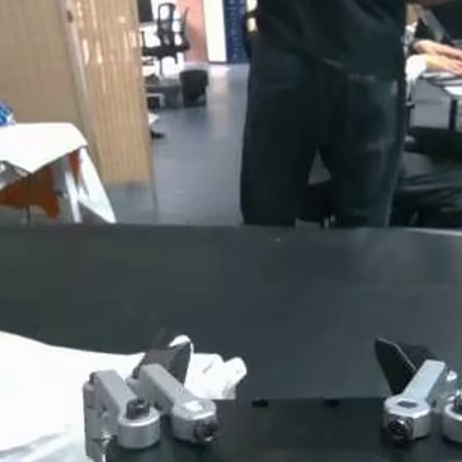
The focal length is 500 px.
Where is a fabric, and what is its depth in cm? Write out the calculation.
Position in the image: (326, 110)
Edge pixels: (245, 128), (402, 143)
Size in pixels = sqrt((402 - 245)**2 + (143 - 128)**2) = 158 px
Actual size ~ 36.2 cm
Depth = focal length * actual size / size in pixels = 500 * 36.2 / 158 = 114.6 cm
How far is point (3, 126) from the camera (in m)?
1.300
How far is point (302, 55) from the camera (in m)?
1.035
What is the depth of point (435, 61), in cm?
151.8
